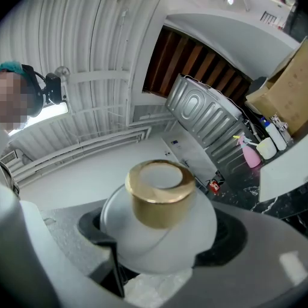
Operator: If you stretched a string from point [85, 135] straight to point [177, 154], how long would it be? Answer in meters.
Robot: 2.540 meters
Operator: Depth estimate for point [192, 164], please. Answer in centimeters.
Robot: 269.9 centimeters
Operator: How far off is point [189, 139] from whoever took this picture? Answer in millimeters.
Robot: 3307 millimeters
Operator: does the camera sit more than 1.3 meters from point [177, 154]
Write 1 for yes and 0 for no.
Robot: 1
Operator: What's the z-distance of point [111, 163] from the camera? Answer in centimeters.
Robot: 208.7 centimeters
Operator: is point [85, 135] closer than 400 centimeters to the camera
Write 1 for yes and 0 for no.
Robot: 1
